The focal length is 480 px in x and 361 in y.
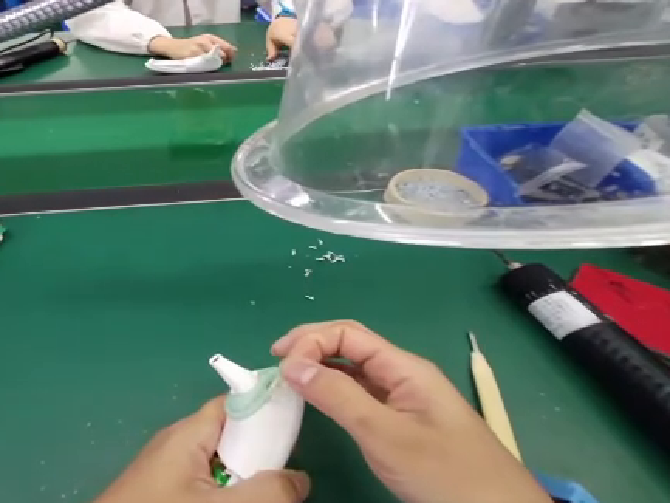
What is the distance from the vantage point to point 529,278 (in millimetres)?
416

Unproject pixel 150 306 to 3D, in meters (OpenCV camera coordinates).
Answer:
(-0.135, 0.057, 0.353)

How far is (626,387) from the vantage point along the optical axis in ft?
1.212

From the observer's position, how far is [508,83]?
0.918 metres

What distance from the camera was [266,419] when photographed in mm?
240

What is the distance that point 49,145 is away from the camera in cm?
50.9

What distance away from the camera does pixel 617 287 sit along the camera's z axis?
457mm

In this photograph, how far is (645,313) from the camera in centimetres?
44.0

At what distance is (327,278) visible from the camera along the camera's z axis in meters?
0.408

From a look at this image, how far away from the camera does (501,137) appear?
1.625ft
